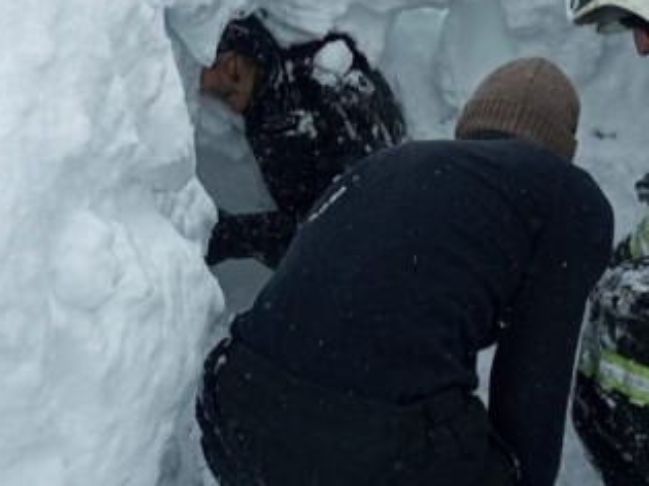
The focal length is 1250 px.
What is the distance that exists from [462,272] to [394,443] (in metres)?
0.33

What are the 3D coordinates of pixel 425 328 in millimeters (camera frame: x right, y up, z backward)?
(183, -155, -2271)

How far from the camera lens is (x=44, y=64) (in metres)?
2.09

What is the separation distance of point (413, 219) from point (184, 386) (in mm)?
531

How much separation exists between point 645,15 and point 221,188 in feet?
5.36

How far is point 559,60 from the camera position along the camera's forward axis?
406 cm

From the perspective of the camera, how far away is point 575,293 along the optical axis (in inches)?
93.6

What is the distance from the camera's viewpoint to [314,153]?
3640 millimetres

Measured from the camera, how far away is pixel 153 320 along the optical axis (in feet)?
7.42

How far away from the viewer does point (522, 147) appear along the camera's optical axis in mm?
2419

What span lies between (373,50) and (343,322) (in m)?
1.81

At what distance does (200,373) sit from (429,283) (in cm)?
51

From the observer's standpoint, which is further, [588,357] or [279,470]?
[588,357]

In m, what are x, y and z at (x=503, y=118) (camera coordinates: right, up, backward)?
(0.37, 0.26, -2.57)

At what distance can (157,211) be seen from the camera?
8.16 feet

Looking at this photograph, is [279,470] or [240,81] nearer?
[279,470]

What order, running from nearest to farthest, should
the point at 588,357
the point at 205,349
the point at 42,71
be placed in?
the point at 42,71, the point at 205,349, the point at 588,357

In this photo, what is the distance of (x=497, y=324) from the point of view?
7.96ft

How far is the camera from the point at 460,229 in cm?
231

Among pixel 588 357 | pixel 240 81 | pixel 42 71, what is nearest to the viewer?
pixel 42 71

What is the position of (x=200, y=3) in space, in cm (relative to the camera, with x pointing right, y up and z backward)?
(-28, 55, -286)

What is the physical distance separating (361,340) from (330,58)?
1.58 m

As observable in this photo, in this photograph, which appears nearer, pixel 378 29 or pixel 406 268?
pixel 406 268
